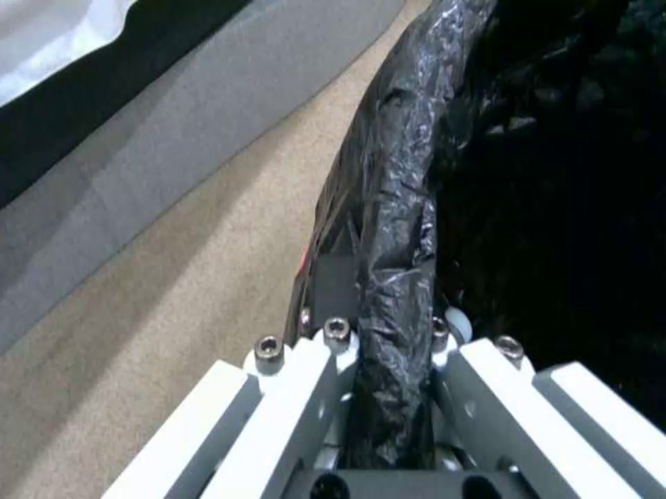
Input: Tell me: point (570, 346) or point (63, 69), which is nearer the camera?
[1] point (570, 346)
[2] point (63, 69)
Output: 1
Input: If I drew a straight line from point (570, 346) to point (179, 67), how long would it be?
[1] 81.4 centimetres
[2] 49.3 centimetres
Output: 2
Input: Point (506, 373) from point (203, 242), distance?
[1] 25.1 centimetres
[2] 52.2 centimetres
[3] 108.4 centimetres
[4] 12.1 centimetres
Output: 2
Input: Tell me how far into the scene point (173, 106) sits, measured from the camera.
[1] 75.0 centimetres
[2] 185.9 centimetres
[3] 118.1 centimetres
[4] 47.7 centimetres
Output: 4
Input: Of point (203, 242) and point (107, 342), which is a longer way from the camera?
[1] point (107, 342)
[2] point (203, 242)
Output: 2
